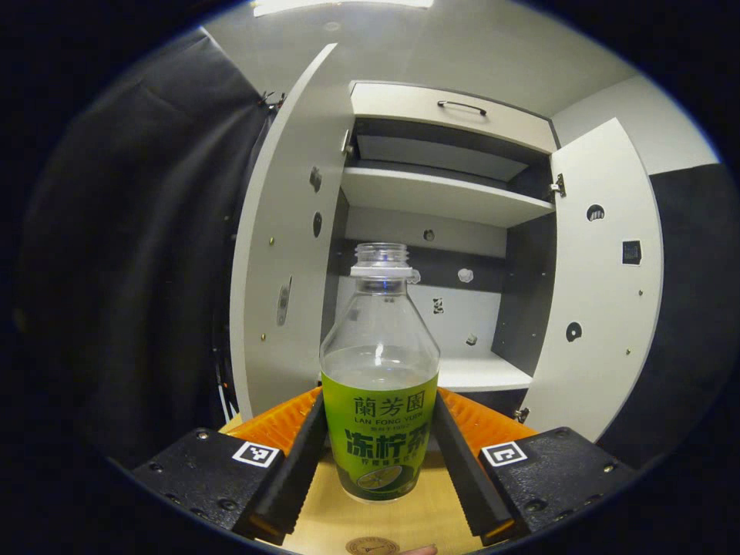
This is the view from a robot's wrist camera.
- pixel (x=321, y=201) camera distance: 34 centimetres
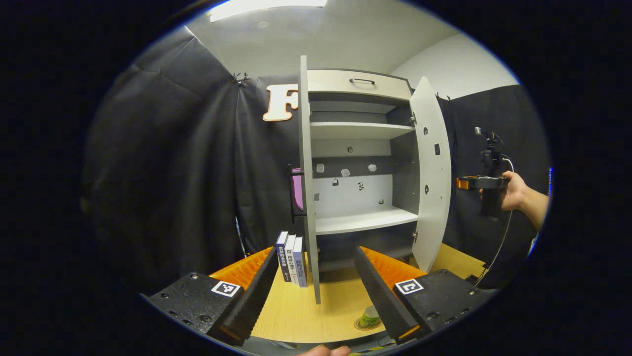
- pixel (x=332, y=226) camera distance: 61 centimetres
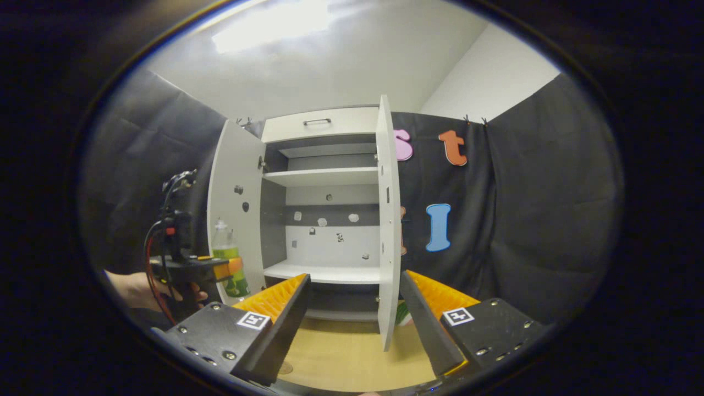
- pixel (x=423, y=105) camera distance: 224 centimetres
